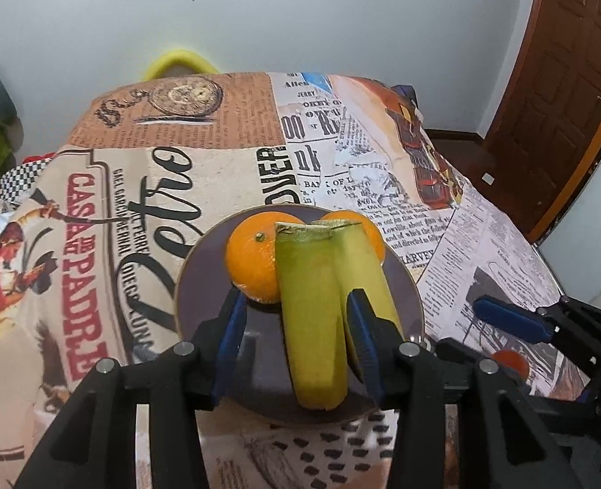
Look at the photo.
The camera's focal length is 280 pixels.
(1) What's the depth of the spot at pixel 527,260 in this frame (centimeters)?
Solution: 28.7 centimeters.
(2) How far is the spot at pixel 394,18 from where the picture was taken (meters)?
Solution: 0.956 meters.
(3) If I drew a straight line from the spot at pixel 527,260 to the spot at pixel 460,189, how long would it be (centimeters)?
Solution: 14.6 centimeters.
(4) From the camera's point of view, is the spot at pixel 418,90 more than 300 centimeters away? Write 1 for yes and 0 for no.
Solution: 0
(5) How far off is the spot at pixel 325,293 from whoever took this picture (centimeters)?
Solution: 14.3 centimeters.
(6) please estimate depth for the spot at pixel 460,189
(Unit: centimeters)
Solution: 34.7 centimeters.
